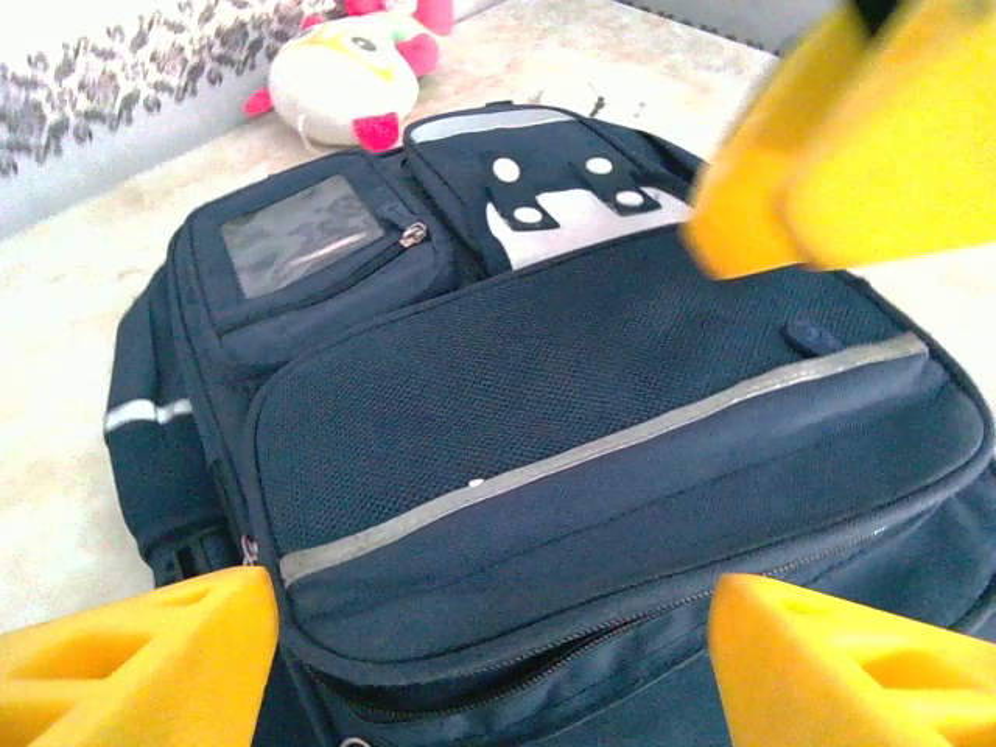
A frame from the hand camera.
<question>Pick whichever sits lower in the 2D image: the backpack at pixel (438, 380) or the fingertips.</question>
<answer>The fingertips are lower in the 2D image.</answer>
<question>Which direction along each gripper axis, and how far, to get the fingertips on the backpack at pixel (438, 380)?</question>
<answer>Shift 1.9 centimetres left, 2.4 centimetres down and 12.5 centimetres forward.</answer>
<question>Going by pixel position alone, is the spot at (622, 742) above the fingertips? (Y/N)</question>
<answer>N.</answer>
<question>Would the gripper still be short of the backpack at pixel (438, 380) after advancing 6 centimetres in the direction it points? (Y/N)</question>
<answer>Y.</answer>
